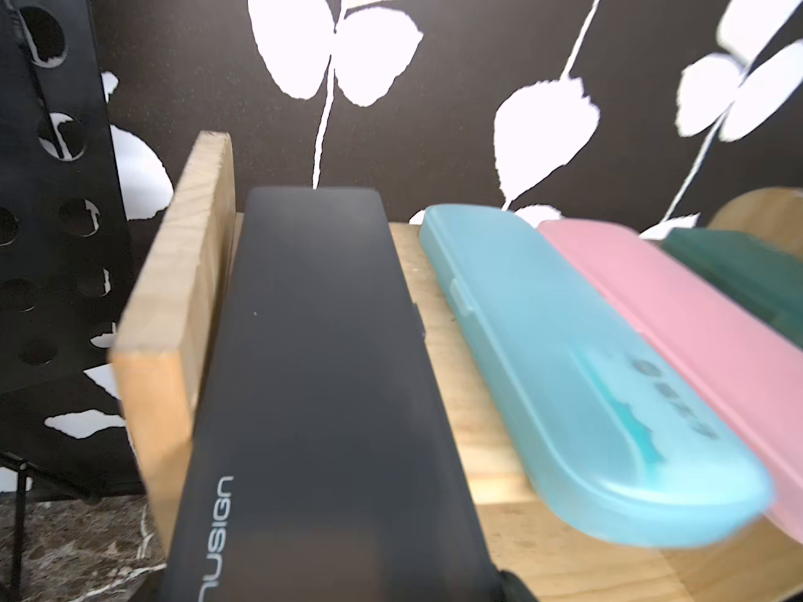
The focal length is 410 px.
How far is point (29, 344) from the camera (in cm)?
27.9
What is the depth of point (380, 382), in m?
0.113
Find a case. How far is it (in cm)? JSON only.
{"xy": [640, 468], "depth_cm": 12.4}
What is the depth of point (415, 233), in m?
0.287
